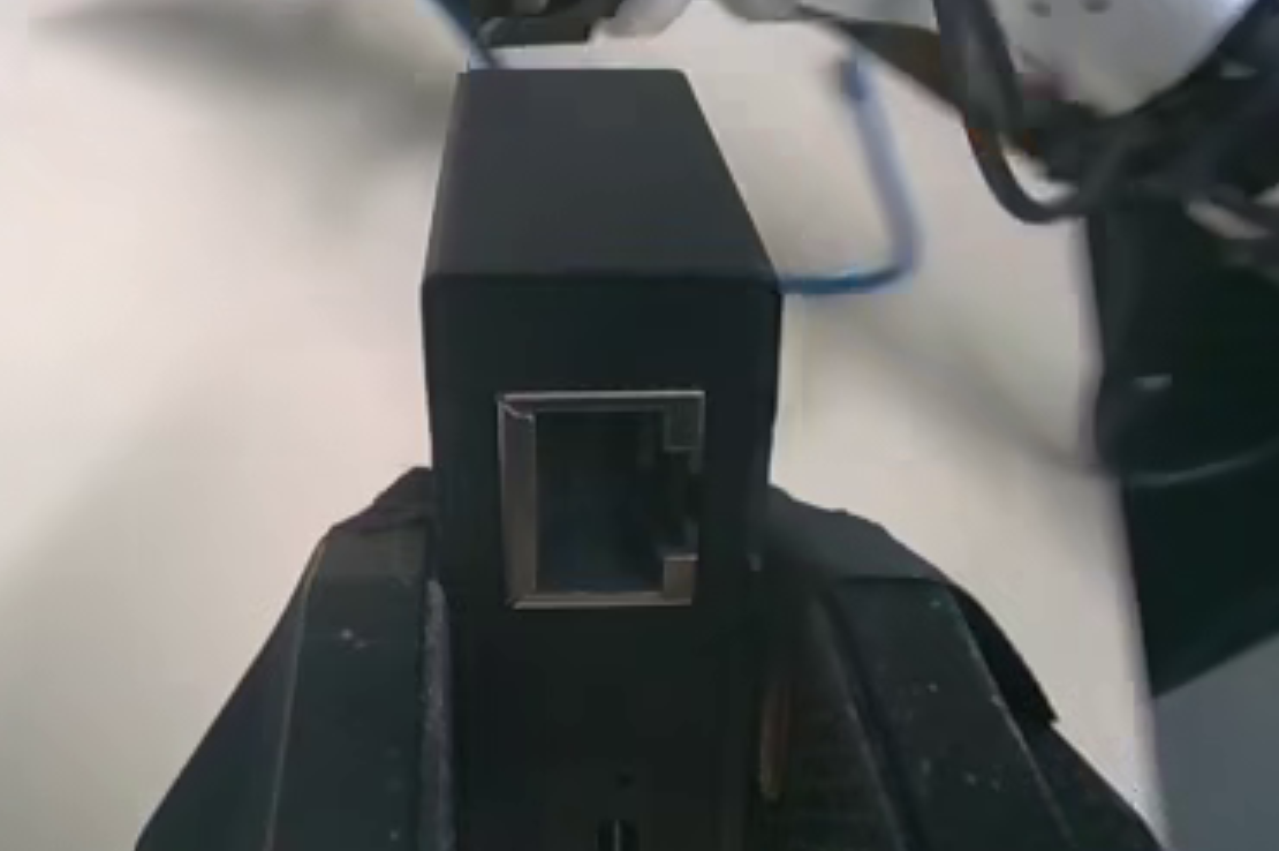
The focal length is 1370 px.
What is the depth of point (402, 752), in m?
0.066
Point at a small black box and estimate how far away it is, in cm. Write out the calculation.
Location: (596, 275)
Endpoints: (440, 543), (758, 543)
Span in pixels = 758 − 440 = 318 px
Actual span ≈ 1.8 cm
Distance from the camera = focal length × actual span ÷ span in pixels = 1370 × 1.8 ÷ 318 = 7.8 cm
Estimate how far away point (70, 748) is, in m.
0.187
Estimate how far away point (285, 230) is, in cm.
29.9
